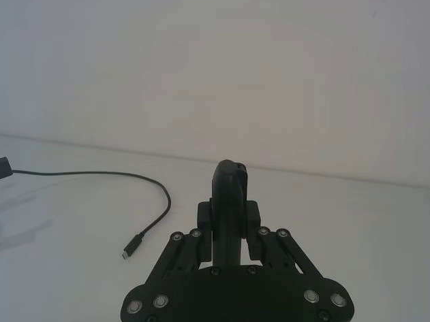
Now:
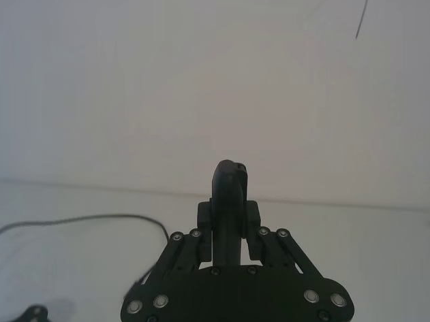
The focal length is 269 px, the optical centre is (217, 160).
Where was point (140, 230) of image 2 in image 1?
[139, 189]
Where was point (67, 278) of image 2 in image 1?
[62, 229]
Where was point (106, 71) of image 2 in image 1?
[111, 19]
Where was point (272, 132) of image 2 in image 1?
[282, 98]
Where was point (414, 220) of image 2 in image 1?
[420, 198]
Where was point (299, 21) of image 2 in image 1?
out of view
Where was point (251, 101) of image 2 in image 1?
[264, 63]
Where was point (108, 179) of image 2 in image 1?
[107, 139]
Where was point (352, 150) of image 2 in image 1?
[364, 123]
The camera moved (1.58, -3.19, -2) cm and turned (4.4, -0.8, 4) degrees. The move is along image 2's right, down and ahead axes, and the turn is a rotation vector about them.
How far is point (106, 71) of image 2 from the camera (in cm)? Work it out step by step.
Match in image 1: (111, 19)
Lens distortion: small
With the camera's turn undone = (111, 19) rotated by (-4.4, 0.8, -4) degrees = (110, 52)
Disparity in y = 52 - 71 = -19 px
Pixels from centre = 52 - 160 = -108 px
Depth = (focal length × move down - pixels from centre × move ahead) / disparity = (269 × (-3.19) - (-108) × (-2)) / (-19) = (-858.11 - 216) / (-19) = -1074.11 / (-19) = 56.5 cm
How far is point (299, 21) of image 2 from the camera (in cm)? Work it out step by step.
Match in image 1: out of view, so can't triangulate
Depth ≈ 46.1 cm
